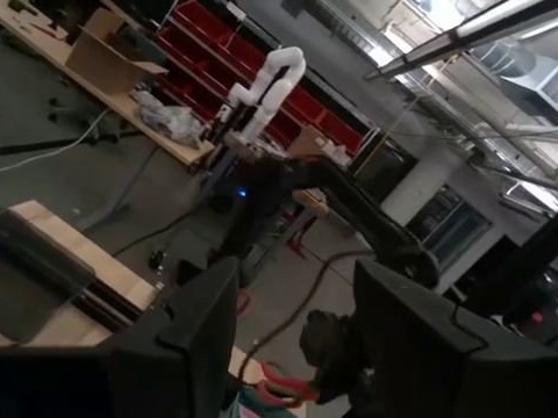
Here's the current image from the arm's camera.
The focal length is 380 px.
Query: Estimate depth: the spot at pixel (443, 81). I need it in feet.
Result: roughly 14.1 ft
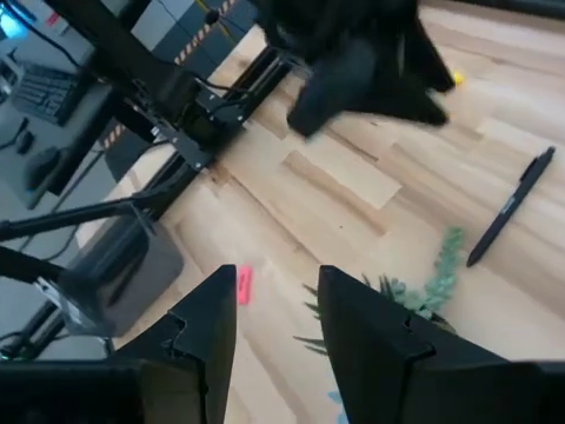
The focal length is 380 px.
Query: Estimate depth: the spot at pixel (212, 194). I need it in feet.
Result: roughly 2.1 ft
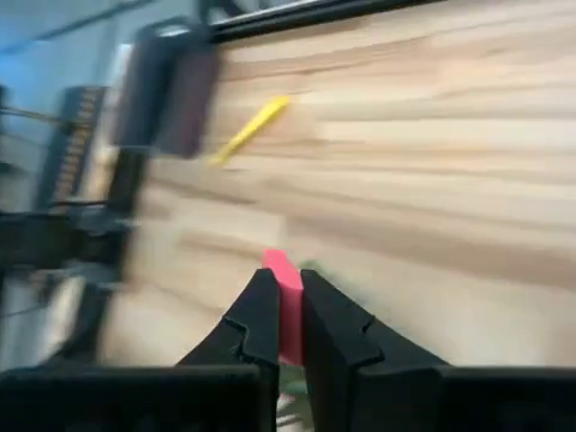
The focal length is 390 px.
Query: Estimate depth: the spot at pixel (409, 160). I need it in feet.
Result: roughly 1.3 ft
